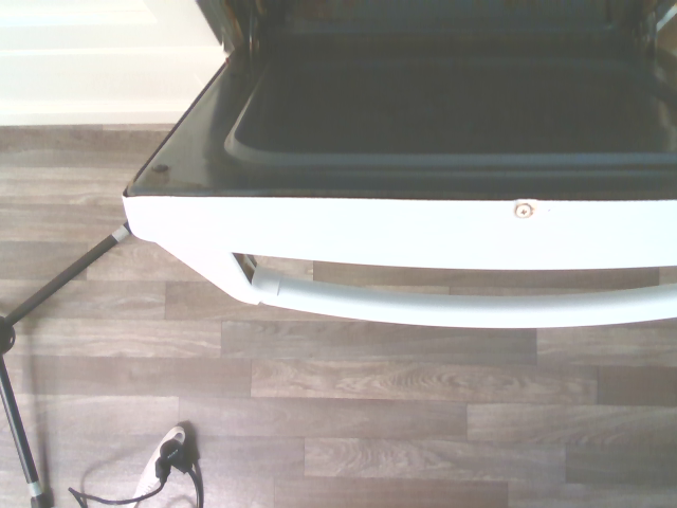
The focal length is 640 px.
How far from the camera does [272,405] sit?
1140 mm

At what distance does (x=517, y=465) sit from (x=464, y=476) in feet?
0.305

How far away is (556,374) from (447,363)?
188mm

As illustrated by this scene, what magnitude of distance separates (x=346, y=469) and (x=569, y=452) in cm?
38.6

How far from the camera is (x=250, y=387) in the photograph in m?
1.144

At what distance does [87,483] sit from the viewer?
1144 millimetres

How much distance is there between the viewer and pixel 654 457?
110.9 centimetres

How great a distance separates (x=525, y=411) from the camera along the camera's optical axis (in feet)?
3.683

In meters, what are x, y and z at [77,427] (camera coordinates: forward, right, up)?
(1.154, -0.467, -0.319)

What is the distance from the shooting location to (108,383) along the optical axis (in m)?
1.158

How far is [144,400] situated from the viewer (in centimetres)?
115.2

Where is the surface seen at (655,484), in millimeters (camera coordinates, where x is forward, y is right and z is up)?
(1105, 539, -404)

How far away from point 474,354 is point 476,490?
9.13 inches

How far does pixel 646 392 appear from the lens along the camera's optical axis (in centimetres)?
111.9

